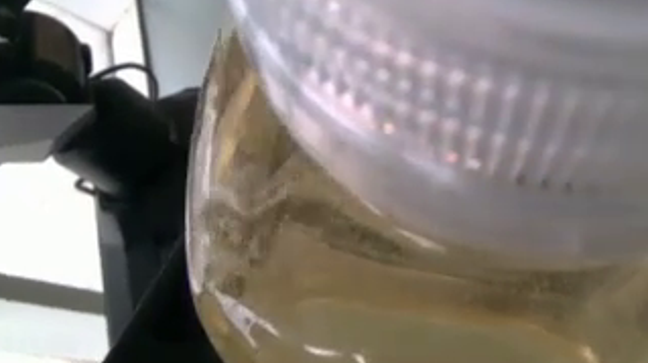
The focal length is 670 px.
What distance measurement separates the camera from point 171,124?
0.56m

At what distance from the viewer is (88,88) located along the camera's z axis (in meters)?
0.51

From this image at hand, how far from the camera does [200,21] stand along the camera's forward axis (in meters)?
2.31

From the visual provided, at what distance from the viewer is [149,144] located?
54.4 centimetres

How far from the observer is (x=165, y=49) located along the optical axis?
240.9 cm

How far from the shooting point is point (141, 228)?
0.54 metres

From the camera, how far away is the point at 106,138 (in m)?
0.52
